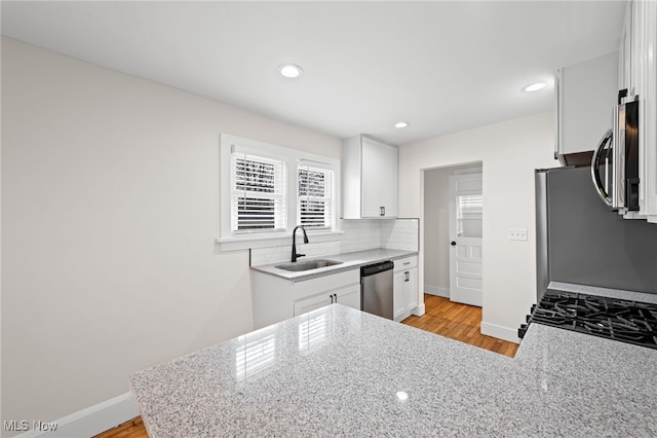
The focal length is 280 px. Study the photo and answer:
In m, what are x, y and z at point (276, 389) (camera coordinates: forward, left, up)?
(0.75, 0.14, -0.45)

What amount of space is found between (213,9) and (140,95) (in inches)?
40.7

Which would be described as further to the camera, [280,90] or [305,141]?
[305,141]

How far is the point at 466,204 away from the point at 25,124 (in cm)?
483

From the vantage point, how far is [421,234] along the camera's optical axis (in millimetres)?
3893

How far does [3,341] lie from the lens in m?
1.55

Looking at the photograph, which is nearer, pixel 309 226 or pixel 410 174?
pixel 309 226

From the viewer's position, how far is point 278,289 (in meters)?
2.40

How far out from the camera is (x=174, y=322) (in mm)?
2180

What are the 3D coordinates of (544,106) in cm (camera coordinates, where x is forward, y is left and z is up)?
(265, -204, 106)

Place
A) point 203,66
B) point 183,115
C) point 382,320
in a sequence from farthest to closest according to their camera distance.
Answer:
point 183,115, point 203,66, point 382,320

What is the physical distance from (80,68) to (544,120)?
12.8ft

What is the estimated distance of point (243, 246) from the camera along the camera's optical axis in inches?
103

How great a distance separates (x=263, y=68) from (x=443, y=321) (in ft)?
11.6

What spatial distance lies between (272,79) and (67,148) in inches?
54.9

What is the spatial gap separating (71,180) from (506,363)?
244 centimetres

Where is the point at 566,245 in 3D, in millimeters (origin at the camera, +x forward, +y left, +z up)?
(1859, -1576, -174)

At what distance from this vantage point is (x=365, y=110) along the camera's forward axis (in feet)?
8.95

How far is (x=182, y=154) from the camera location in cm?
225

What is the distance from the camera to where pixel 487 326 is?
3213 mm

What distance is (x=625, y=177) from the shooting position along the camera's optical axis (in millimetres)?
776

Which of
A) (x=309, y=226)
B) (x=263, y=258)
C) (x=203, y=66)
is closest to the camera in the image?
(x=203, y=66)

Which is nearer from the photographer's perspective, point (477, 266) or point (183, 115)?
point (183, 115)
